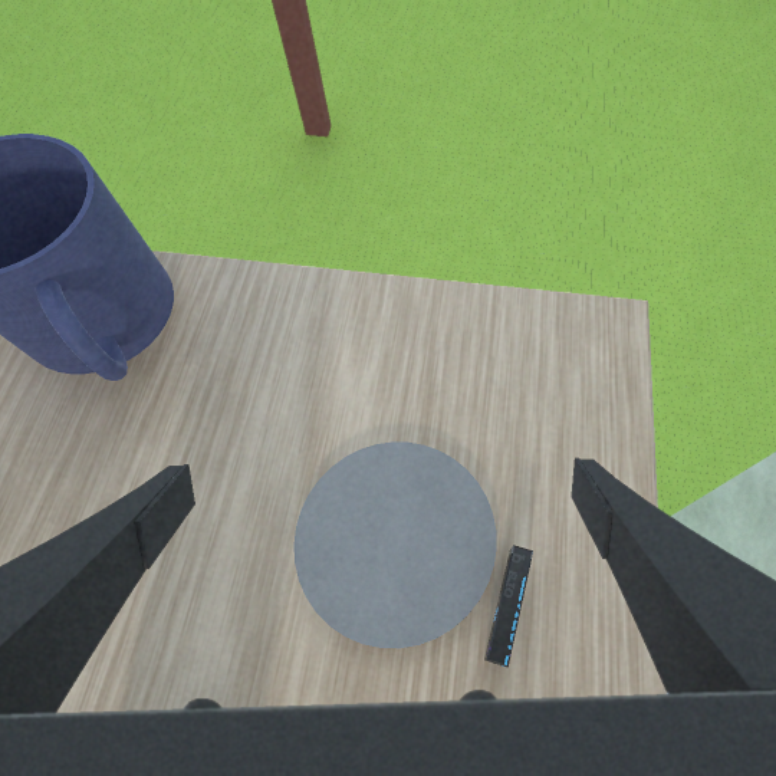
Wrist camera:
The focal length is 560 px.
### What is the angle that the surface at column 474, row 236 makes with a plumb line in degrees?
Around 90 degrees

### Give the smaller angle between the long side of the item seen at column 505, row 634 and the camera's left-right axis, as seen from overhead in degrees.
Around 71 degrees

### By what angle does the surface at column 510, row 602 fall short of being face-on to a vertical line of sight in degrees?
Around 0 degrees

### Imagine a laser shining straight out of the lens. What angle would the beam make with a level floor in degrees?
Around 64 degrees

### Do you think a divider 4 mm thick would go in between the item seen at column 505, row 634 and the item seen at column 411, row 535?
Yes

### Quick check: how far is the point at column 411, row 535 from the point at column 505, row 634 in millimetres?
Around 62 mm

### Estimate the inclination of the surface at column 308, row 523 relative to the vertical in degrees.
Around 90 degrees

